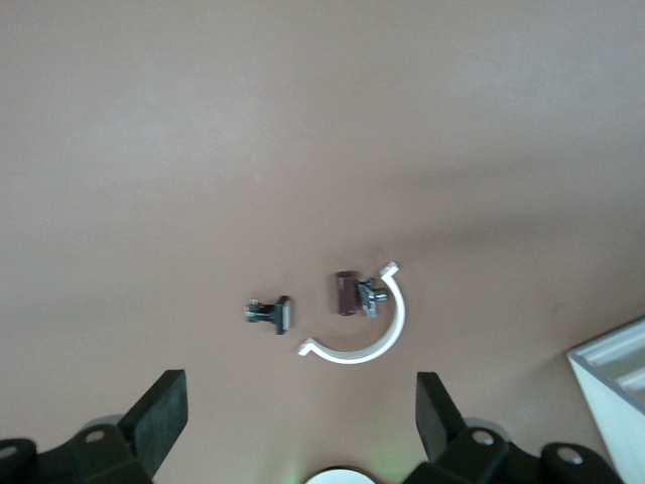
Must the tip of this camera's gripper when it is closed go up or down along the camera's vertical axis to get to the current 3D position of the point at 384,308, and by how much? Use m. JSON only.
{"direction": "down", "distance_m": 0.032}

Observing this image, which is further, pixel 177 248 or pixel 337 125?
pixel 177 248

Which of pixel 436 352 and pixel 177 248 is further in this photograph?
pixel 436 352

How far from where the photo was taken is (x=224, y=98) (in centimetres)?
52.0

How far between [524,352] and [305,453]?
1.315ft

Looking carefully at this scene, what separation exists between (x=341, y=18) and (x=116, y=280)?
1.598 feet

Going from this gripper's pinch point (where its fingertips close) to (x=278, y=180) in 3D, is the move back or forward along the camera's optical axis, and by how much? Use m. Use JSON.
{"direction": "forward", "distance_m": 0.385}

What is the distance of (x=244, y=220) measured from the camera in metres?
0.563

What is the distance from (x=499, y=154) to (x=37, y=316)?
2.387ft

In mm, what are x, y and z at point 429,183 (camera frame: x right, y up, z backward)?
(147, 90, -553)

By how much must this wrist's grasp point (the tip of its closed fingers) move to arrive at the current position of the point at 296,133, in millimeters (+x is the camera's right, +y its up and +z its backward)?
(-29, 216, -369)

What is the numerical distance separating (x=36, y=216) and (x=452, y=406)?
2.087ft

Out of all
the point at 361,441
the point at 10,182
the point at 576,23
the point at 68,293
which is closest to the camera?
the point at 576,23

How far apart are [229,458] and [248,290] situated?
1.018 feet

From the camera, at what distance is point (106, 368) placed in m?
0.620

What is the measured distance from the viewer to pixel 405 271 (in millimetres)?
586

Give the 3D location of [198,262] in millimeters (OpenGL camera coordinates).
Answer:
(-189, -24, -578)

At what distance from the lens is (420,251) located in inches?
22.76

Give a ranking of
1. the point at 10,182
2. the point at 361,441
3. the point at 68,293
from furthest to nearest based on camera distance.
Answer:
the point at 361,441, the point at 68,293, the point at 10,182

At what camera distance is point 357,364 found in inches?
24.56

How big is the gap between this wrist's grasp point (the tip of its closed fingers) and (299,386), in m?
0.498

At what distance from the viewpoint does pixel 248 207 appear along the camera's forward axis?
0.558 meters

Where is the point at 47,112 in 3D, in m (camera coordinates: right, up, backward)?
(-0.374, 0.180, -0.521)

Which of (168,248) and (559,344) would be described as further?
(559,344)

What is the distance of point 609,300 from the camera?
604 millimetres

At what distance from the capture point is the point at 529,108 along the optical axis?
1.735ft

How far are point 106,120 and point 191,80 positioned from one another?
131 mm
